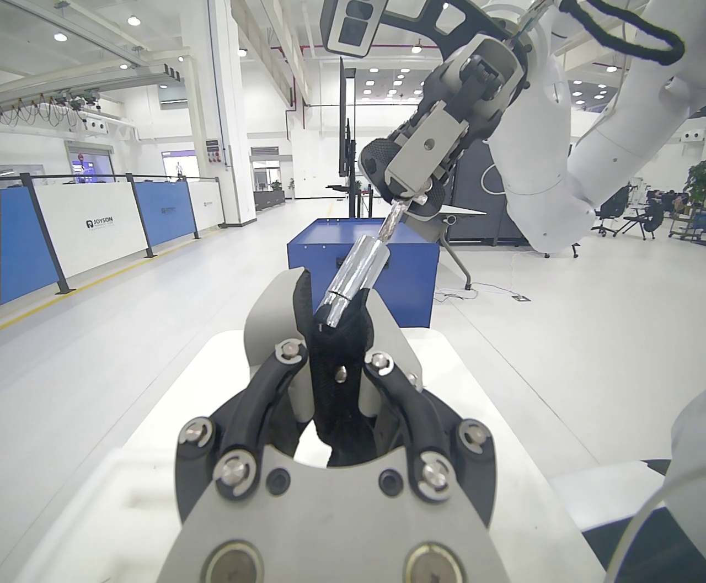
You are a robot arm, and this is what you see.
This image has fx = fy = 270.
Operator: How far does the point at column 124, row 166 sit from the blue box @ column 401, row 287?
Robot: 23.6 ft
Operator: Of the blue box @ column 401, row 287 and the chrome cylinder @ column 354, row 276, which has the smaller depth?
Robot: the chrome cylinder
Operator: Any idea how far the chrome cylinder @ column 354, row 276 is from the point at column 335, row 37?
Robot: 0.6 ft
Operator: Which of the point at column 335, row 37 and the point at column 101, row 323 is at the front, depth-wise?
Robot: the point at column 335, row 37
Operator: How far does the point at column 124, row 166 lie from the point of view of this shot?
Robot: 17.7 ft
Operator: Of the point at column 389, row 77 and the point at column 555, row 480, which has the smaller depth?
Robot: the point at column 555, row 480
